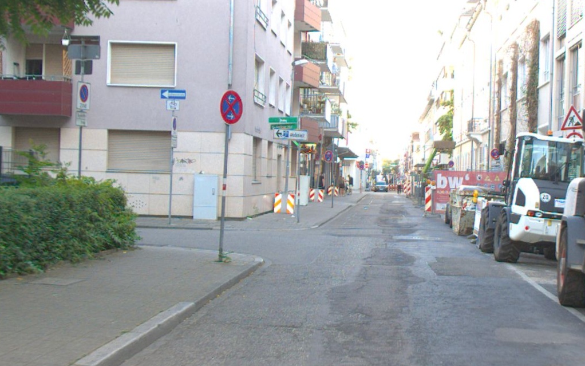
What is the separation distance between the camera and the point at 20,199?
12502mm

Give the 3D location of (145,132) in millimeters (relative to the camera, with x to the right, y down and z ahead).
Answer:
(-4899, -1630, 31325)

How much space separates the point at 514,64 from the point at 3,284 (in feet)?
137

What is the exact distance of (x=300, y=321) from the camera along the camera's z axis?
9585mm

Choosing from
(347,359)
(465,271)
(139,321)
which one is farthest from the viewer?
(465,271)

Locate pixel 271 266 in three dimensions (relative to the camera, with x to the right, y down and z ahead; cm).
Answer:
(-35, 134, 1564)

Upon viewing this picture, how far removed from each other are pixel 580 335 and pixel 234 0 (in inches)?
927

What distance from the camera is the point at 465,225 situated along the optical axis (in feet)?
87.2

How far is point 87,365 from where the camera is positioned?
7.26 m

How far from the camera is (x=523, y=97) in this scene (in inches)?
1668

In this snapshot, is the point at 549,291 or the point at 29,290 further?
the point at 549,291

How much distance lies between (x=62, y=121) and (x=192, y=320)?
74.2 ft

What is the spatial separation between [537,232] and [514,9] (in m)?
37.6

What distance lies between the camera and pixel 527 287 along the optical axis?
1269 cm

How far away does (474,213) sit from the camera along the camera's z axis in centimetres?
2612

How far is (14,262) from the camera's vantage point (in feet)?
41.0

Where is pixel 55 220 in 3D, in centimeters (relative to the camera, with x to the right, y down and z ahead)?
(-350, 53, 1397)

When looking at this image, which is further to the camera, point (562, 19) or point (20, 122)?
point (562, 19)

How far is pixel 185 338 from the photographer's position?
869 cm

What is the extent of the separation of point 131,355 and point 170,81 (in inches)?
935

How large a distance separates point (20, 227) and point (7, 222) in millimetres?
469

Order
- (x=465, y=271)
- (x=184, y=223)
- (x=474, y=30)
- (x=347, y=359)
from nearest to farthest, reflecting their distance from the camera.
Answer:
(x=347, y=359)
(x=465, y=271)
(x=184, y=223)
(x=474, y=30)

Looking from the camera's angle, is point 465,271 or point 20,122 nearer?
point 465,271
